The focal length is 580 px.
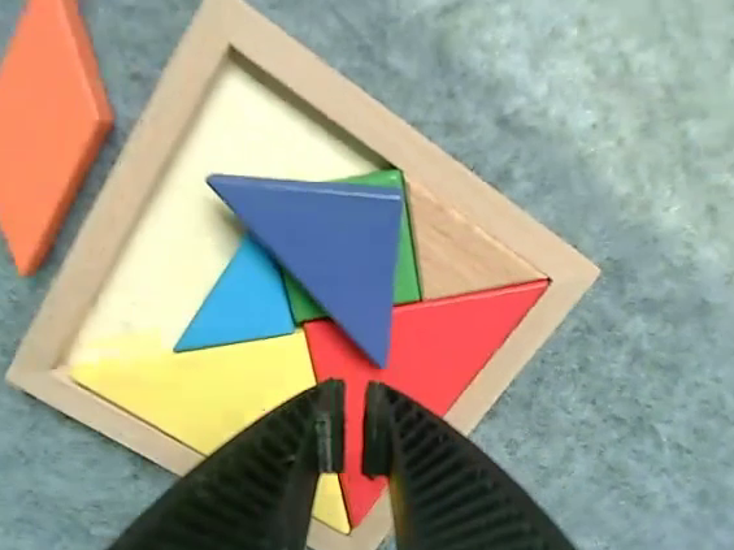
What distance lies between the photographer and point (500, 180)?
15.6 cm

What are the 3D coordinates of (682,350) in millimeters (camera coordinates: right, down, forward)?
(93, 22, 170)

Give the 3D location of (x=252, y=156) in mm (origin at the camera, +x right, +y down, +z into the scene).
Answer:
(-29, -30, 153)

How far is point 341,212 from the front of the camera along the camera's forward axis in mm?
143

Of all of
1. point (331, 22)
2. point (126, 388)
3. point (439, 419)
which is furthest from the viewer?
point (126, 388)

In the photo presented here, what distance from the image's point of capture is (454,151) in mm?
154

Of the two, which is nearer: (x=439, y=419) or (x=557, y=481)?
(x=439, y=419)

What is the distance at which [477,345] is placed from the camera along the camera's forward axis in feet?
0.526

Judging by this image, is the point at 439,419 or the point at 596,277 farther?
the point at 596,277

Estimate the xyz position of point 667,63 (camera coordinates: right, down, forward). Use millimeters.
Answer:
(75, -53, 147)

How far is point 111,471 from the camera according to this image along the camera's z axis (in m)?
0.183

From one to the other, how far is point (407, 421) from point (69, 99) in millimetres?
109

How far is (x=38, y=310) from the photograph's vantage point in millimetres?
169

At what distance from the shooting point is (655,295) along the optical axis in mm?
165

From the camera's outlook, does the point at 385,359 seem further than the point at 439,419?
Yes

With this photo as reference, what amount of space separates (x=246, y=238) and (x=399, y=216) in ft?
0.134

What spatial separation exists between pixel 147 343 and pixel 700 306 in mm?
157

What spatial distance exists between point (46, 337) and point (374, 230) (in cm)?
9.5

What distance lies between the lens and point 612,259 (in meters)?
0.162

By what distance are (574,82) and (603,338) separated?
7.2 cm

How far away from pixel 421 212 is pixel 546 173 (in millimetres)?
36

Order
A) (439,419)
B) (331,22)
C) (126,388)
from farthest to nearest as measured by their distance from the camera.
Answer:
(126,388)
(331,22)
(439,419)

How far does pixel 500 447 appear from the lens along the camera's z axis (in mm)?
179
